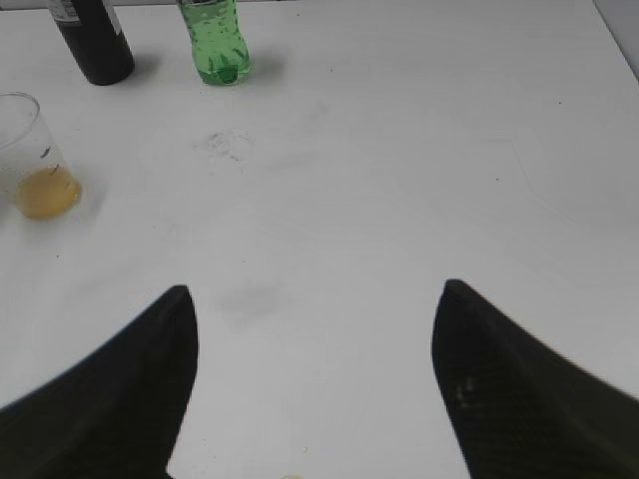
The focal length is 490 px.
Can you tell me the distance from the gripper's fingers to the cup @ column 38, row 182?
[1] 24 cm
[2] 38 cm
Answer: 2
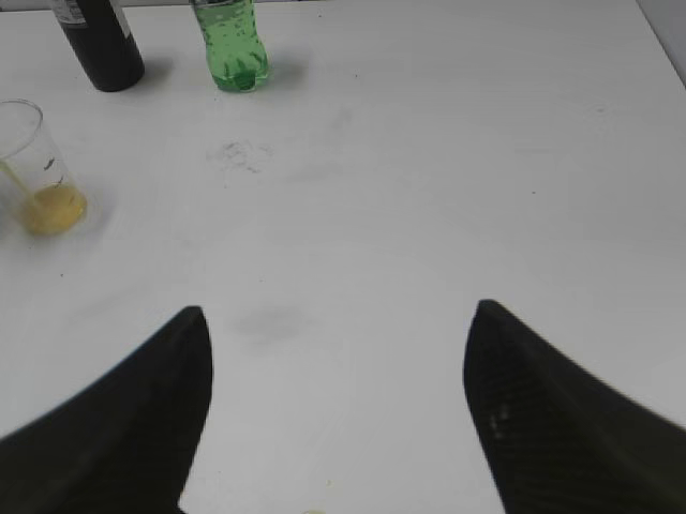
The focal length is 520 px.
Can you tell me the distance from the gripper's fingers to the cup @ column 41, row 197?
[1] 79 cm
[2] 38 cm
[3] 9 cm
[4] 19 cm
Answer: 2
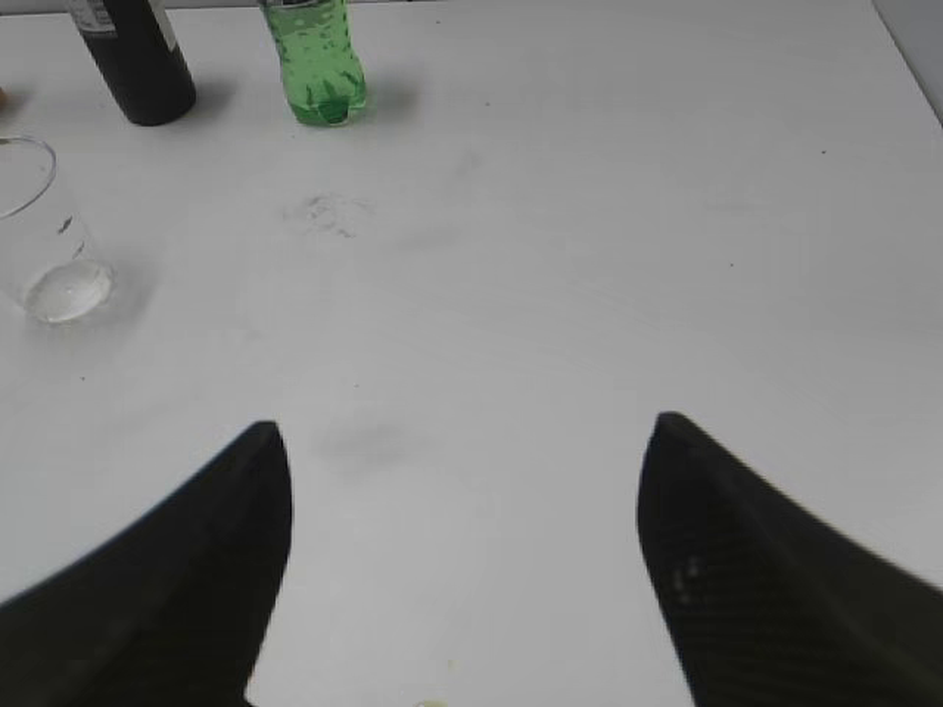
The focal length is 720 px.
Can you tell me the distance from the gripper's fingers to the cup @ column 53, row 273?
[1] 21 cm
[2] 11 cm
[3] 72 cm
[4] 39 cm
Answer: 4
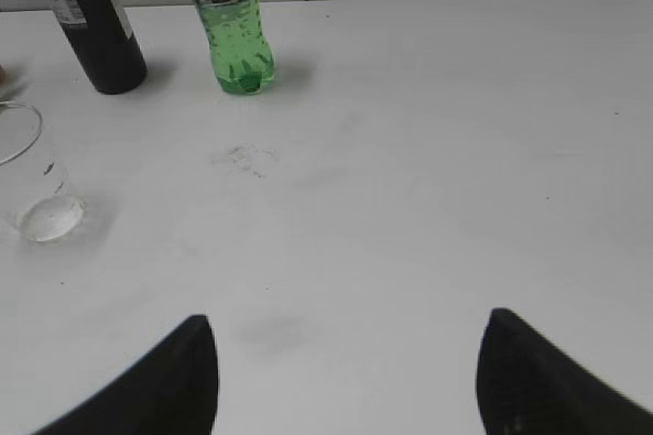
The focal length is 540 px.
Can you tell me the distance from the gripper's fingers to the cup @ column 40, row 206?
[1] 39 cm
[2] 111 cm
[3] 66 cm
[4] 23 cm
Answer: 1
